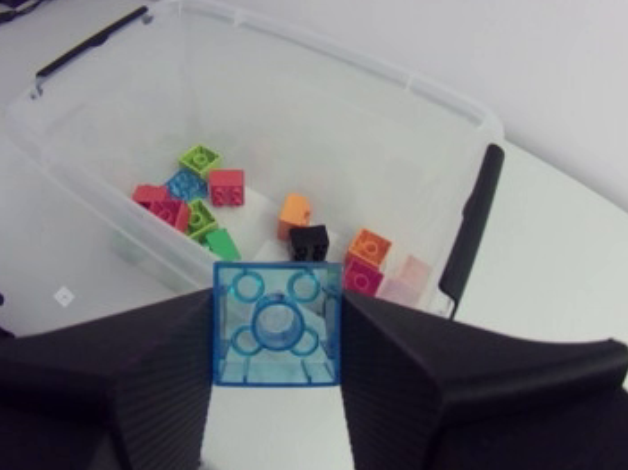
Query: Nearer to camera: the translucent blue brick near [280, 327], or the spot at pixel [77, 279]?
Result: The translucent blue brick near [280, 327].
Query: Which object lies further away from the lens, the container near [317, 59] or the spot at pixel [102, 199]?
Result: The container near [317, 59].
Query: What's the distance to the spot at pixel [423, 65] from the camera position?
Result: 49.5cm.
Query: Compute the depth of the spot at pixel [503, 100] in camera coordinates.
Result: 47.3cm.
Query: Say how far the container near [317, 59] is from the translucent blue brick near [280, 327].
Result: 22.9cm.
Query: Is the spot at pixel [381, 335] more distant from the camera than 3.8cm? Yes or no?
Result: Yes.
